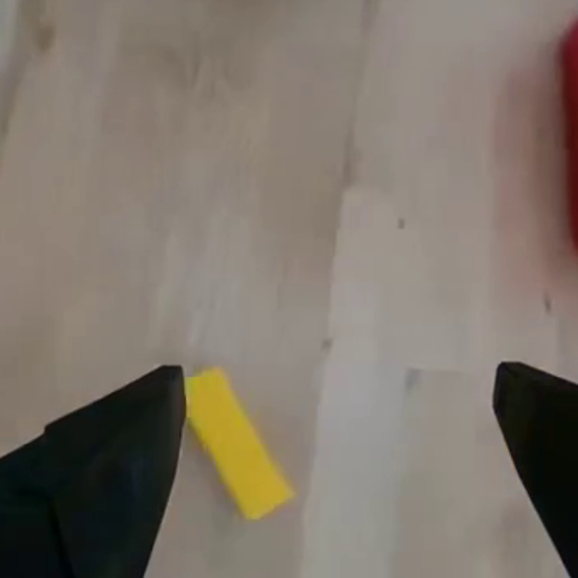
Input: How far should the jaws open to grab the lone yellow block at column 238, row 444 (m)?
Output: about 0.026 m
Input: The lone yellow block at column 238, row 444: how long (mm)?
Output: about 77 mm
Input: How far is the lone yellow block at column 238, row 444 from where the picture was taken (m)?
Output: about 0.264 m
